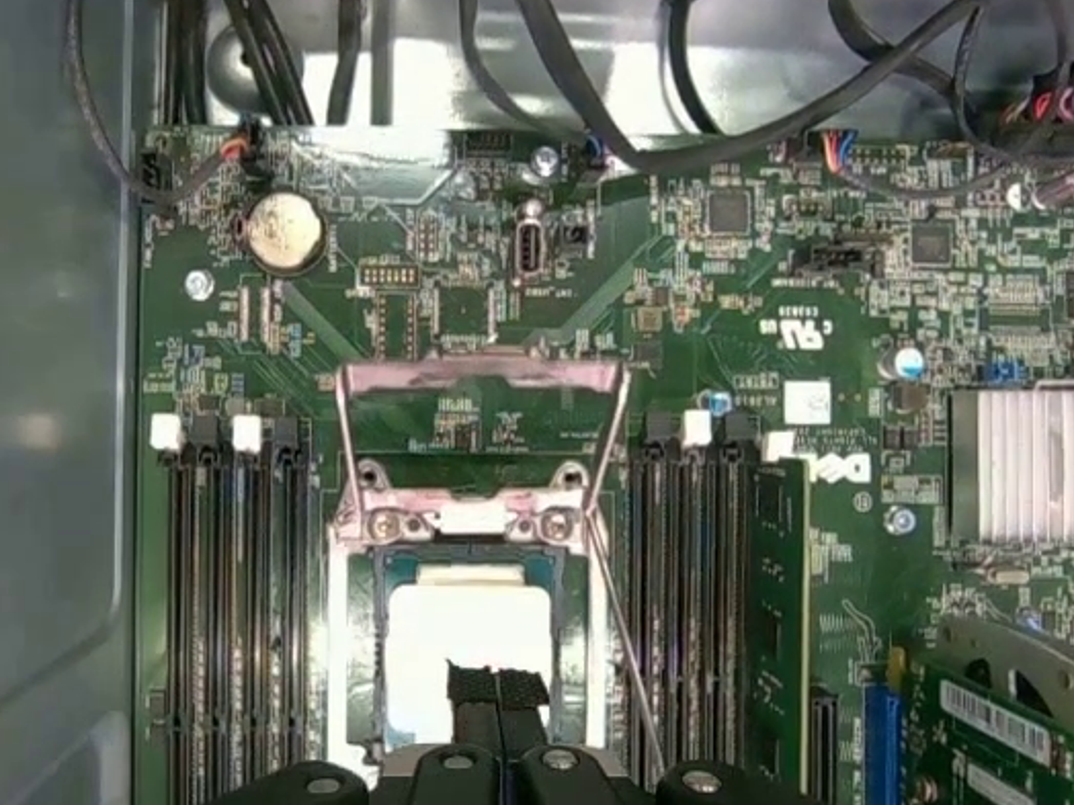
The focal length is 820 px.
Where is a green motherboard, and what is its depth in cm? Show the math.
Pixel: (790, 322)
Edges: (138, 479), (954, 479)
Apparent span = 954 − 138 = 816 px
Actual span ≈ 22.8 cm
Depth = focal length × actual span ÷ apparent span = 820 × 22.8 ÷ 816 = 22.9 cm
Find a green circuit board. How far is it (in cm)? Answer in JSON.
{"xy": [759, 289], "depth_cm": 22.8}
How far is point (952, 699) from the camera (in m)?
0.194
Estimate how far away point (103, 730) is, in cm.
20.8
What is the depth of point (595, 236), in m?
0.227
